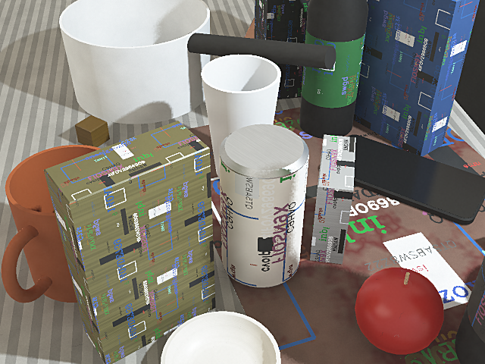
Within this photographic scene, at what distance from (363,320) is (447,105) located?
11.18 inches

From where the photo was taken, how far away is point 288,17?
666 mm

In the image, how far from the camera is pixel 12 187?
0.462 metres

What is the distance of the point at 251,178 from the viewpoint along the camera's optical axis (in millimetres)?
423

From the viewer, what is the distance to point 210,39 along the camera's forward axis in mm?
636

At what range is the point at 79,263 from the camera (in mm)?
380

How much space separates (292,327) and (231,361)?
5.7cm

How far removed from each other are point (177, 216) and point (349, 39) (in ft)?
0.959

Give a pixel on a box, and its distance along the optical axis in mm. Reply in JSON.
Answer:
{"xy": [137, 236], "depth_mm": 388}

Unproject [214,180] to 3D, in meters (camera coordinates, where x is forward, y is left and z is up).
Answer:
(0.609, 0.028, 0.002)

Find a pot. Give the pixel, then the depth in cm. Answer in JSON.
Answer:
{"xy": [157, 67], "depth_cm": 64.8}

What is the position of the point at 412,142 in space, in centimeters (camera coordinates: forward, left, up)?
(63.7, -17.9, 4.2)

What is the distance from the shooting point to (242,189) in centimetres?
43.3

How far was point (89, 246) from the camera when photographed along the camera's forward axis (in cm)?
36.8

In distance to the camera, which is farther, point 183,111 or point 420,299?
point 183,111

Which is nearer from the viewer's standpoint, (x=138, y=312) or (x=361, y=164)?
(x=138, y=312)

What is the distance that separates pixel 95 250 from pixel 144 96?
0.324 meters

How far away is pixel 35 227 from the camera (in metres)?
0.438

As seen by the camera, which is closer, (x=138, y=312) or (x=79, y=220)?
(x=79, y=220)
